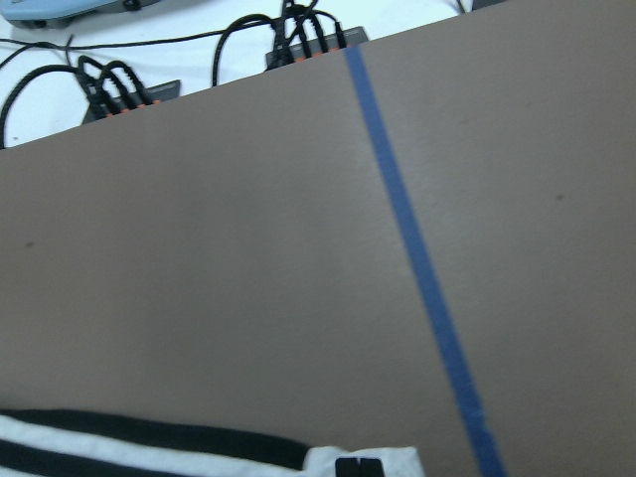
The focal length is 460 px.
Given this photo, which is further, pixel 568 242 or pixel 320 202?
pixel 320 202

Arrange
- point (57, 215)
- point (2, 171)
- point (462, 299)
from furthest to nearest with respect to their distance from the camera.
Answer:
point (2, 171) → point (57, 215) → point (462, 299)

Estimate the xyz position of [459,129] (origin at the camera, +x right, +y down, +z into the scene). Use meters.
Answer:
(0.079, -0.060, 0.258)

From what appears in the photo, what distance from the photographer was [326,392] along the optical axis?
21.3cm

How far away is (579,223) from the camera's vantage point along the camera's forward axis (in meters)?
0.225

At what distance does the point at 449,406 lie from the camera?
202 mm

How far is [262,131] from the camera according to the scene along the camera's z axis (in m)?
0.281

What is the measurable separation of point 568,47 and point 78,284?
0.314m

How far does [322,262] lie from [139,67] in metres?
0.340

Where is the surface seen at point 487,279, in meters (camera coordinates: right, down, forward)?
(0.081, 0.021, 0.221)

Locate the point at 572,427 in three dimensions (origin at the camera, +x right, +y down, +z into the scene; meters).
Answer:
(0.106, 0.080, 0.191)

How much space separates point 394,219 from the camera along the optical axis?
0.796 ft

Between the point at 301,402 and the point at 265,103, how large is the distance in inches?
7.07

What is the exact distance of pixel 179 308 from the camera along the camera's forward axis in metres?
0.243

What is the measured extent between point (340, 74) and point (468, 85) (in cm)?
7.8

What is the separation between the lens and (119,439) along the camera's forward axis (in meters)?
0.214

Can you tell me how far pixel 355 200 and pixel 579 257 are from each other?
0.113 meters

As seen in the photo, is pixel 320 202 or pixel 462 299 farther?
pixel 320 202

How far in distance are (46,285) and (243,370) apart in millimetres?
131

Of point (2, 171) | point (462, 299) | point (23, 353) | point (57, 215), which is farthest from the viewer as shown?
point (2, 171)

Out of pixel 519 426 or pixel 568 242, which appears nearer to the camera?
pixel 519 426

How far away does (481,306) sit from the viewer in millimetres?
217

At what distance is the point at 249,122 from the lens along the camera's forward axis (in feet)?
0.936
